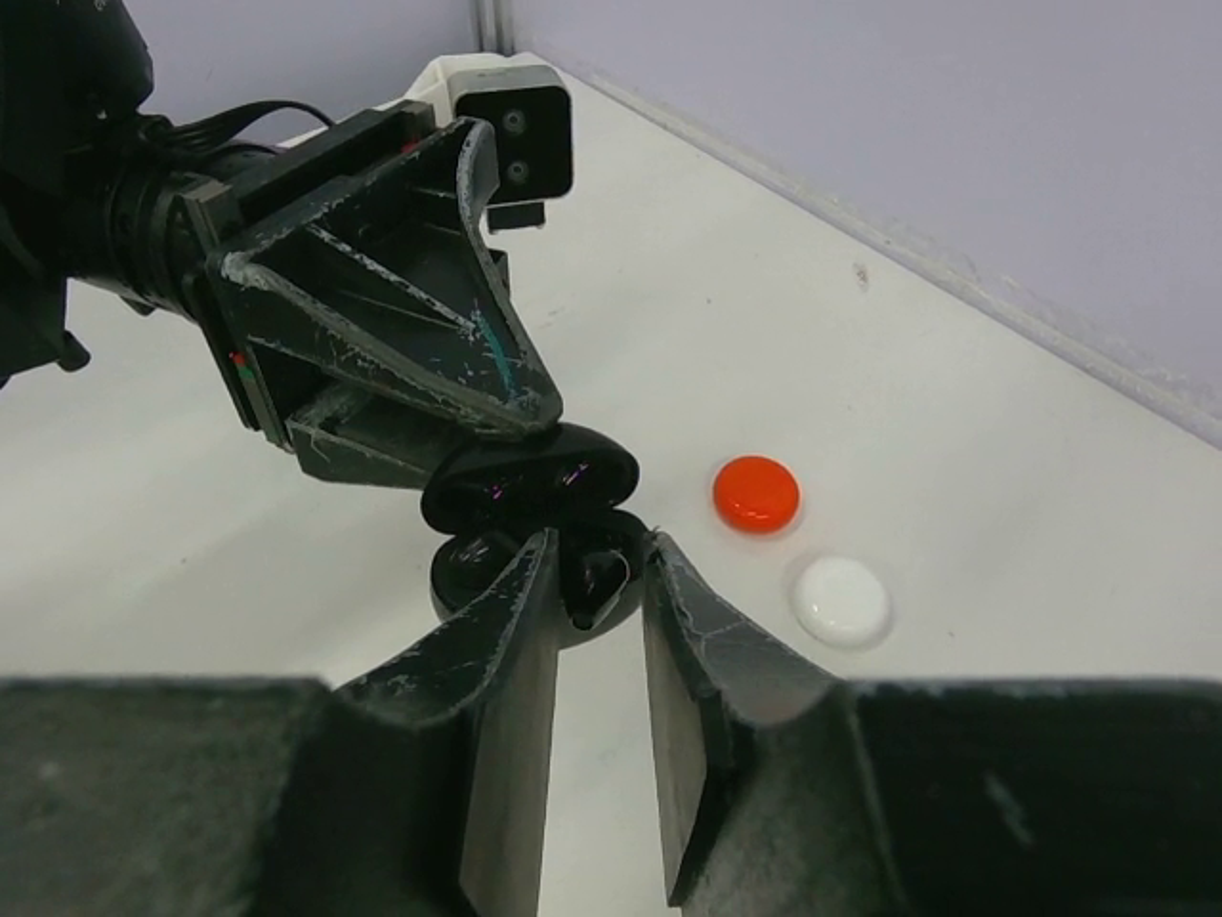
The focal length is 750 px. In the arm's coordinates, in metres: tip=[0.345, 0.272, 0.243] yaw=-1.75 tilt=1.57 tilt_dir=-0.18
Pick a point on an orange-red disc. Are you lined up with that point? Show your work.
Orange-red disc: at (757, 495)
Where the gripper would land if lowered straight down: (600, 566)
Offset right in the picture ≈ 0.095 m
Offset up in the picture ≈ 0.169 m
Picture right, in the arm's axes = (cos(yaw), sin(yaw)) = (cos(-1.75), sin(-1.75)) = (-0.178, -0.984)
Picture up, in the arm's axes = (-sin(yaw), cos(yaw)) = (0.984, -0.178)
Move = offset right * picture right + offset up * picture up = 0.095 * (-0.178, -0.984) + 0.169 * (0.984, -0.178) = (0.149, -0.124) m
Goal = tip + move = (0.345, 0.272) + (0.149, -0.124) = (0.494, 0.148) m
Distance to move = sqrt(0.149^2 + (-0.124)^2) = 0.194 m
Lined up (within 0.02 m)? 0.194 >= 0.02, so no
